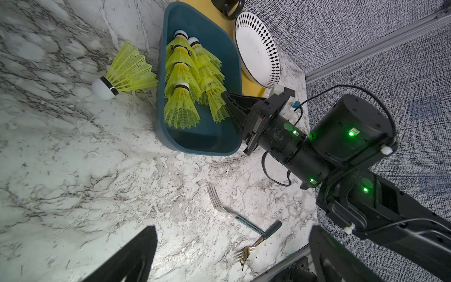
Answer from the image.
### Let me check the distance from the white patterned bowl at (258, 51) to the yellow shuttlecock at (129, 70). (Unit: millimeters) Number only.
407

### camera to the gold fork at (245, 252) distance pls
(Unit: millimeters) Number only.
366

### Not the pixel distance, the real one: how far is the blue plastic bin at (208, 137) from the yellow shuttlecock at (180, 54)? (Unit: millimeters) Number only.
154

